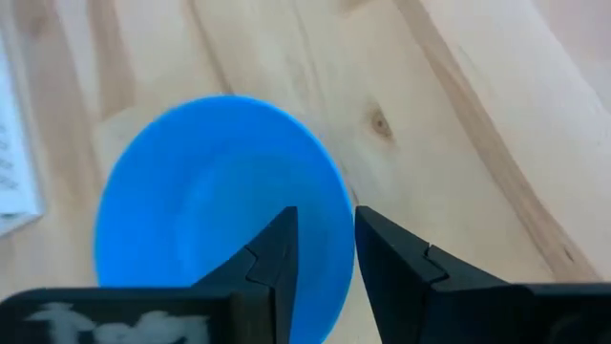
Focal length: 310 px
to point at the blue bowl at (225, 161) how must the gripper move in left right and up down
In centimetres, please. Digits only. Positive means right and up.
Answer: (-5.2, +0.2)
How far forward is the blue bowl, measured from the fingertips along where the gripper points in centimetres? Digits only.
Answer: 6.0
